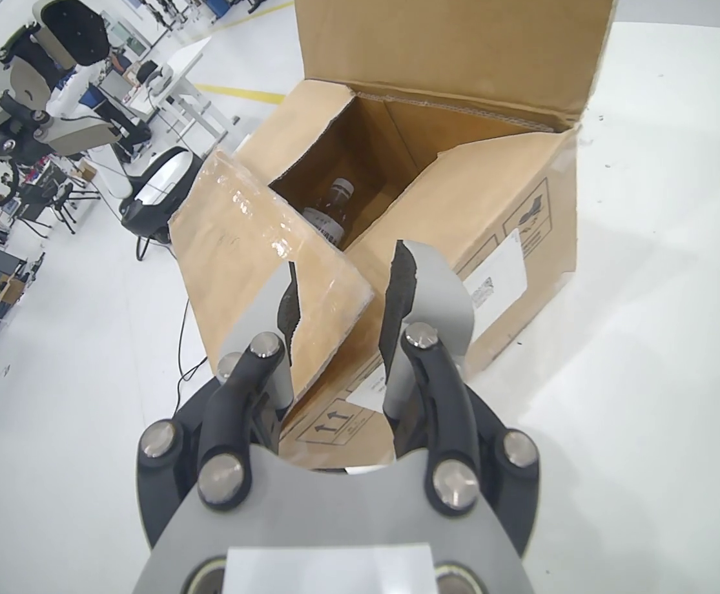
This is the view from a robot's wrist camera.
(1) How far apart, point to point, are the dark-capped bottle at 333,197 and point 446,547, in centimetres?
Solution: Somewhere around 36.6cm.
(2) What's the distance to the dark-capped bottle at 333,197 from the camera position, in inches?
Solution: Roughly 14.8in from the viewpoint.
